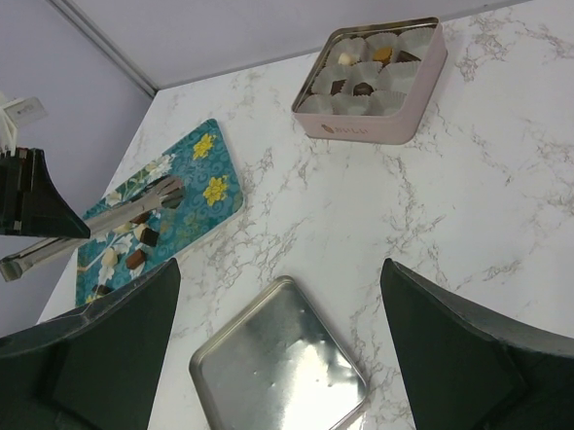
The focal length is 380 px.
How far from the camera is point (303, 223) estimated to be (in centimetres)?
53.7

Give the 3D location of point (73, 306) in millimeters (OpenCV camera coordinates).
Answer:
(-402, 173, 704)

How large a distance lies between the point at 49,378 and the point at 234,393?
434 millimetres

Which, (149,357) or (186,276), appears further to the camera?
(186,276)

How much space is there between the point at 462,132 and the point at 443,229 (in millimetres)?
138

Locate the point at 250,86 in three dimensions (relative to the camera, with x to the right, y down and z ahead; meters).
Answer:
(-0.074, -0.262, 0.774)

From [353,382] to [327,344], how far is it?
1.98 inches

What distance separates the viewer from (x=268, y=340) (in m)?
0.47

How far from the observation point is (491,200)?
1.389 feet

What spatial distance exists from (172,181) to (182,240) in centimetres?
10.1

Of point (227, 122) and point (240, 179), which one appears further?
point (227, 122)

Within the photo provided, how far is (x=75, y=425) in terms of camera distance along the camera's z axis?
0.07 m

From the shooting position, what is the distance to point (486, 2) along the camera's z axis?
585 mm

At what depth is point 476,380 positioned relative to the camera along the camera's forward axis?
7.6 cm

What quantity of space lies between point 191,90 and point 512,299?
779 millimetres

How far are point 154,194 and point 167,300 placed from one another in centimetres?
46.5

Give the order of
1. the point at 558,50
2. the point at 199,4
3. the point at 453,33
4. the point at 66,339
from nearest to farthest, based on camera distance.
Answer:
the point at 66,339, the point at 558,50, the point at 453,33, the point at 199,4

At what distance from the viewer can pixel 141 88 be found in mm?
999

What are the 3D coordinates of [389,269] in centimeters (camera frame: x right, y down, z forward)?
(3.8, 2.0, 14.0)

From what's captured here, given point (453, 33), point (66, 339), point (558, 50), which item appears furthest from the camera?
point (453, 33)

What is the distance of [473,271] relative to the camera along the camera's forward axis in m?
0.40

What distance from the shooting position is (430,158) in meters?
0.49
